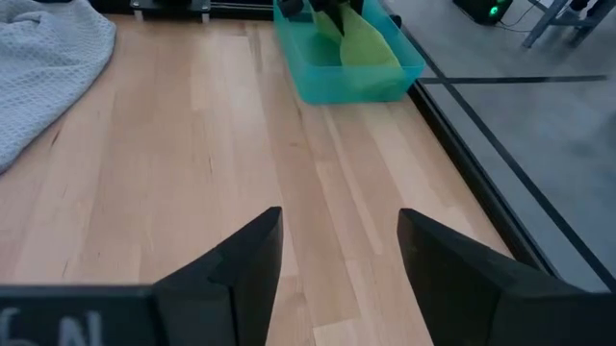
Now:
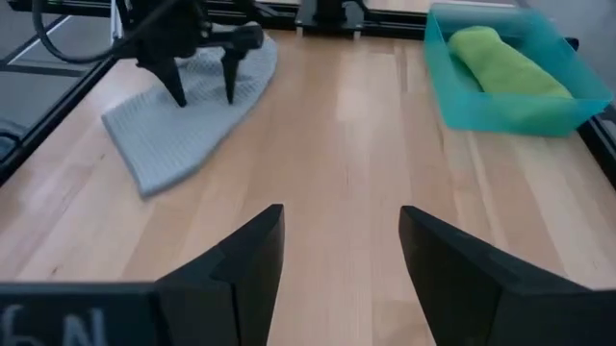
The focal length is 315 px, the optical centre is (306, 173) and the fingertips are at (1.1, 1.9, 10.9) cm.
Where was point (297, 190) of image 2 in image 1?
[156, 183]
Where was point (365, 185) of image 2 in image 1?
[230, 171]
